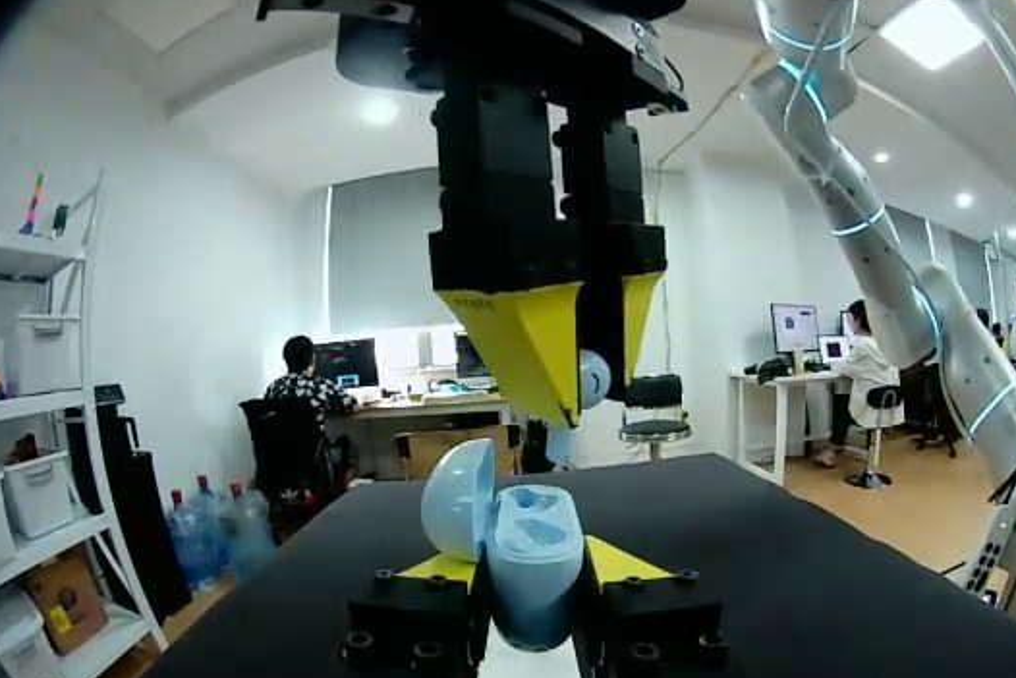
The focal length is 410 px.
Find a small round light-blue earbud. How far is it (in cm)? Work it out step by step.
Pixel: (592, 379)
Endpoints: (594, 352), (594, 404)
Apparent size = 404 - 352 = 52 px
Physical size: about 1.3 cm
Depth = focal length * physical size / apparent size = 410 * 1.3 / 52 = 10.2 cm
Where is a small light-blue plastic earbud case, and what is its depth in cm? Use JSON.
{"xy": [532, 563], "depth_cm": 8.9}
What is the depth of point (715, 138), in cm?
234.7
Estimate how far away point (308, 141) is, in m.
2.02
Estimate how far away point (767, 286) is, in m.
2.71
